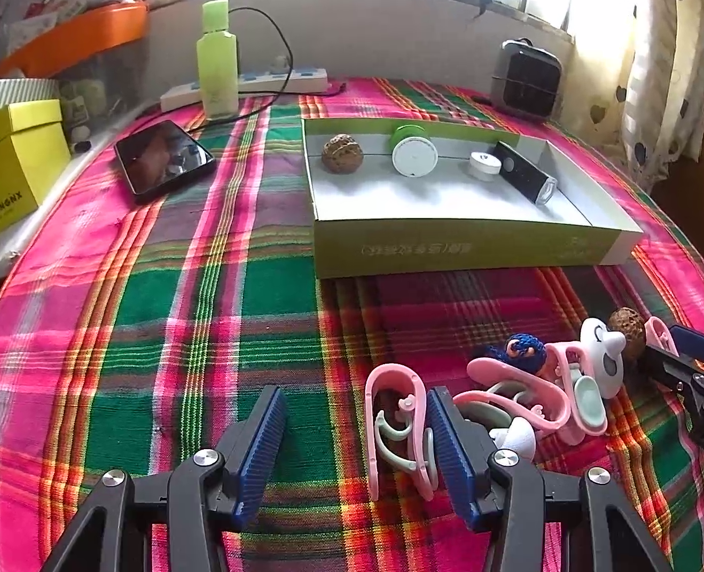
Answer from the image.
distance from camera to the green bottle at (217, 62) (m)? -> 0.29 m, roughly.
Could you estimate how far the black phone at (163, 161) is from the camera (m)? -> The camera is 0.24 m from the black phone at (163, 161).
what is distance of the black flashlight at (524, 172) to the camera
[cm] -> Close to 24 cm.
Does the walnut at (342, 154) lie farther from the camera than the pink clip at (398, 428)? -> yes
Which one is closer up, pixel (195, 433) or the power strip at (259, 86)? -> Pretty sure it's pixel (195, 433).
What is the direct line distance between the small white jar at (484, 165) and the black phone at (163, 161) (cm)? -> I get 27 cm.
